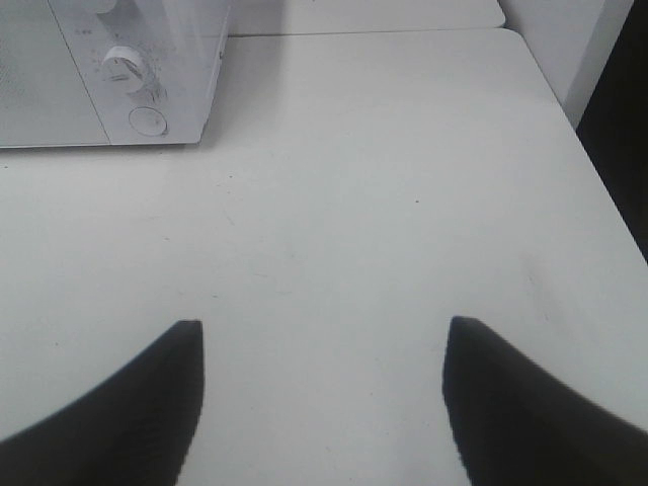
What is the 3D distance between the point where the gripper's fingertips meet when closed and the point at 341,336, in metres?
0.278

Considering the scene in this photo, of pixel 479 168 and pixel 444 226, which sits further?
pixel 479 168

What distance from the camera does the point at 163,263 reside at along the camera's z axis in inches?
17.45

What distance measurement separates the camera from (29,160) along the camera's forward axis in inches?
21.16

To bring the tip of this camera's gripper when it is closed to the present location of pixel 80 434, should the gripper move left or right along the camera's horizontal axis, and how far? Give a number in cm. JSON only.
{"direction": "left", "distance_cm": 3.4}

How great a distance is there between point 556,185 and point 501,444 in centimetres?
45.7

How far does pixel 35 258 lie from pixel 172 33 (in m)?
0.231

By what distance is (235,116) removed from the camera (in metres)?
0.579

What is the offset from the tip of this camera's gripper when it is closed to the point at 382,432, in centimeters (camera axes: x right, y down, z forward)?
(3.9, 11.0, 22.4)

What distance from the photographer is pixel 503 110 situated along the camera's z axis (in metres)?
0.578

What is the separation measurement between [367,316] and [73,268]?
10.12 inches

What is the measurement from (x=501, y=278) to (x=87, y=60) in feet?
1.333

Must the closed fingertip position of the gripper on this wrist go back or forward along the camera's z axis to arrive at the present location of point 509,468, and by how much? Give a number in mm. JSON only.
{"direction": "back", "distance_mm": 33}

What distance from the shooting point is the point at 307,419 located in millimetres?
352

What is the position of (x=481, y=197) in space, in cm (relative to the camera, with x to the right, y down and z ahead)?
(15.1, -2.5, 48.8)

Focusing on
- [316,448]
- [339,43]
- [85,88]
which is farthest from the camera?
[339,43]

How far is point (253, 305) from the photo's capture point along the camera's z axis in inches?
16.26

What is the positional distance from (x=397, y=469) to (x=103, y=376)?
8.68 inches

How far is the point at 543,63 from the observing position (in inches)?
24.64

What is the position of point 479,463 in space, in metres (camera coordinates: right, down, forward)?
(0.031, 0.048, 0.102)

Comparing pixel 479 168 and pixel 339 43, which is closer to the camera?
pixel 479 168

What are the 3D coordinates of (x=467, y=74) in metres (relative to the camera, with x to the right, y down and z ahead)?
(0.176, -0.184, 0.626)

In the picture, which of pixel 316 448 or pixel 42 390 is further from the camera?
pixel 42 390

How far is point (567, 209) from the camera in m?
0.477

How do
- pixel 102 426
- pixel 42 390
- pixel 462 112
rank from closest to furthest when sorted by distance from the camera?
1. pixel 102 426
2. pixel 42 390
3. pixel 462 112

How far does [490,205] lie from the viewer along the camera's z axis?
1.580ft

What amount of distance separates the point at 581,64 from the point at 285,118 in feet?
1.063
